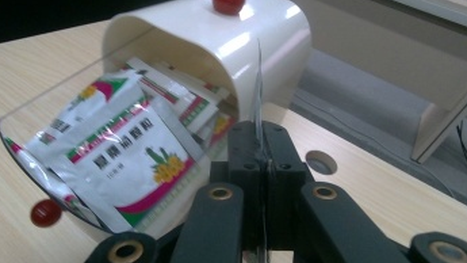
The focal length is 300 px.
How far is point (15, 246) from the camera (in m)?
0.268
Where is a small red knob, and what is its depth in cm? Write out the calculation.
Location: (46, 210)
Edge pixels: (35, 204), (54, 223)
Apparent size = sqrt((54 - 35)^2 + (223 - 204)^2) = 27 px
True size: about 1.6 cm
Depth = focal length * true size / apparent size = 300 * 1.6 / 27 = 17.8 cm
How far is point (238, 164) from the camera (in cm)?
8.3
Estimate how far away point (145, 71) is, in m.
0.249
